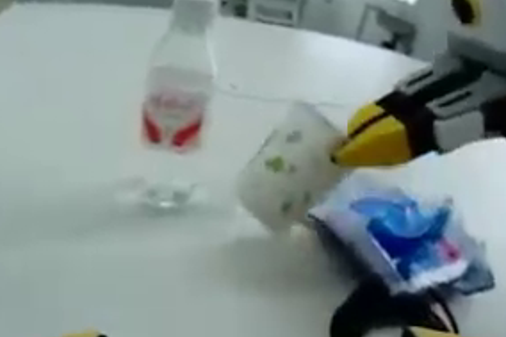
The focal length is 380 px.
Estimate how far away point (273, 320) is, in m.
0.254
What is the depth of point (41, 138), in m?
0.368
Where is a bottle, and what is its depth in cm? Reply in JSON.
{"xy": [182, 66], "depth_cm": 25.7}
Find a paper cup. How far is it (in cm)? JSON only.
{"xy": [289, 175], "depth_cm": 25.3}
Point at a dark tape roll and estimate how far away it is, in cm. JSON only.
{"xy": [373, 307], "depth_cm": 27.0}
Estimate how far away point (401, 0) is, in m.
3.039
